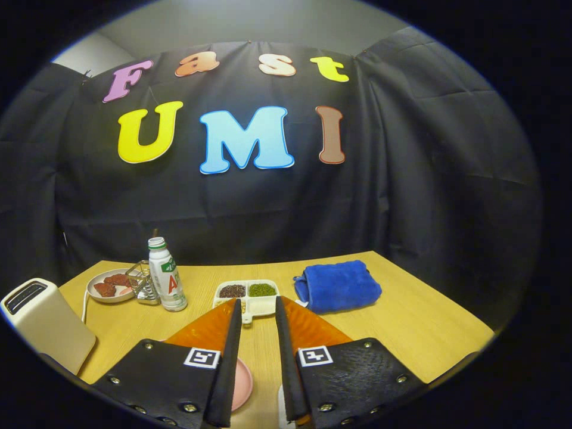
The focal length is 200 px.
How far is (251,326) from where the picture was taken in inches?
13.33

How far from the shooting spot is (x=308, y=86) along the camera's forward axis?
0.72 meters

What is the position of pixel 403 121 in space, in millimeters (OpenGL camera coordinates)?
(549, 483, -668)

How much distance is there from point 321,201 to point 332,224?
0.405 ft

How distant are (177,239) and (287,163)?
1.821 ft

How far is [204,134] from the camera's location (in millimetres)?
666

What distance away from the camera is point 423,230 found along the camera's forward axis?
25.18 inches

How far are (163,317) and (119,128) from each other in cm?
90.1

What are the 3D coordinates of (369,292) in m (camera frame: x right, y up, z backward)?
(0.196, -0.198, -0.382)

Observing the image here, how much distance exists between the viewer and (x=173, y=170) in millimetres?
651

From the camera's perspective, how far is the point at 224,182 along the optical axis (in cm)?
70.4

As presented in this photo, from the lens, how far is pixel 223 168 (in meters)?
0.70

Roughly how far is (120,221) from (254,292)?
2.190 feet

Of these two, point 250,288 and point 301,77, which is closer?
point 250,288

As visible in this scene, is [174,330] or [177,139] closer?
[174,330]

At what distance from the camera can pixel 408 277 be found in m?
0.48

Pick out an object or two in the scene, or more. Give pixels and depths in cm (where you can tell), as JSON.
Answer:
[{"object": "white divided tray", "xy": [249, 294], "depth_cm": 43.6}, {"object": "folded blue towel", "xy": [336, 286], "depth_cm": 40.0}, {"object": "green cap", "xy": [157, 244], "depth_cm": 32.8}, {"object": "small metal rack", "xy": [143, 282], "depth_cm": 36.2}, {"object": "pink plate", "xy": [243, 381]}, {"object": "cream toaster", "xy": [46, 324]}]

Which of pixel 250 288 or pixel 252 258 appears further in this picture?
pixel 252 258
